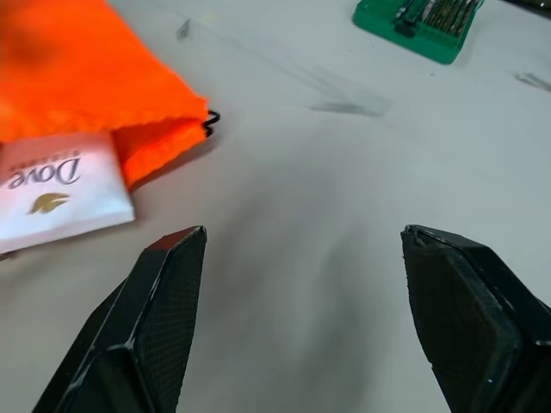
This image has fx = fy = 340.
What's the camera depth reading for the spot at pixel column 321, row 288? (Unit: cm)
14.1cm
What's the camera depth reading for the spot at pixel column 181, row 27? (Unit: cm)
24.9cm
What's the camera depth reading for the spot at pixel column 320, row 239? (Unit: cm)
15.6cm
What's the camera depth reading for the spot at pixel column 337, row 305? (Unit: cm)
13.7cm
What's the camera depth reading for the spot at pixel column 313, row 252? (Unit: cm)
15.2cm
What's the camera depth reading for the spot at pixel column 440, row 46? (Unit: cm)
28.2cm
